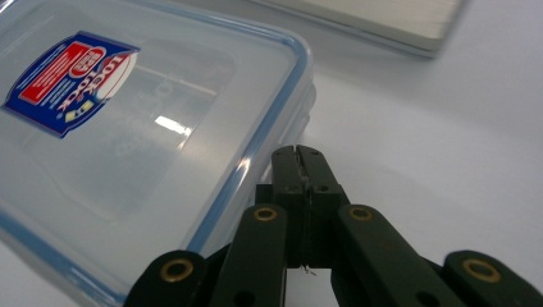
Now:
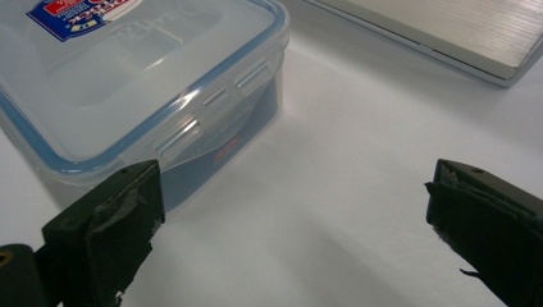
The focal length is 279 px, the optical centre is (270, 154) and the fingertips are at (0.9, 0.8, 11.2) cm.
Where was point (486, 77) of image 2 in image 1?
[413, 51]
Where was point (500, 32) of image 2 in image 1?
[420, 3]
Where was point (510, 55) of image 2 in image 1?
[431, 26]
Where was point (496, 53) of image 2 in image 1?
[419, 26]
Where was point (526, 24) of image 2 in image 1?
out of view
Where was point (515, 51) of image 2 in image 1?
[436, 22]
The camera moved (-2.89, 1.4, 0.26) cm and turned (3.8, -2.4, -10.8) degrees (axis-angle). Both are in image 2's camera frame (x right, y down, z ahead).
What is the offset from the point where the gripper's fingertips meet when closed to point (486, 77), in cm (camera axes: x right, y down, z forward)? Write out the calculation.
Match in image 1: (413, 51)
Lens distortion: small
Corrected for the turn = (413, 51) rotated by (-3.8, 2.4, 10.8) degrees = (440, 99)
Parallax in x = 440 - 486 = -46 px
Pixels from centre = 440 - 270 = 170 px
Depth = (focal length · move right - pixels from centre · move ahead) / parallax = (279 · (-2.89) - 170 · 0.26) / (-46) = (-806.31 - 44.2) / (-46) = -850.51 / (-46) = 18.5 cm
Right of the camera ≈ 14.5 cm
Down from the camera ≈ -5.2 cm
Offset = (right, down, depth) - fingertips = (14.5, -5.2, 18.5) - (0.9, 0.8, 11.2) = (13.6, -6.0, 7.3) cm
Would closing now pinch that exact spot? no
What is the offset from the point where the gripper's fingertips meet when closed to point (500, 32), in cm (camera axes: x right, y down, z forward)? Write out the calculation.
Match in image 1: (420, 3)
Lens distortion: small
Corrected for the turn = (420, 3) rotated by (-3.8, 2.4, 10.8) degrees = (455, 54)
Parallax in x = 455 - 500 = -45 px
Pixels from centre = 455 - 270 = 185 px
Depth = (focal length · move right - pixels from centre · move ahead) / parallax = (279 · (-2.89) - 185 · 0.26) / (-45) = (-806.31 - 48.1) / (-45) = -854.41 / (-45) = 19.0 cm
Right of the camera ≈ 15.8 cm
Down from the camera ≈ -8.4 cm
Offset = (right, down, depth) - fingertips = (15.8, -8.4, 19.0) - (0.9, 0.8, 11.2) = (14.9, -9.2, 7.8) cm
Would closing now pinch that exact spot? no
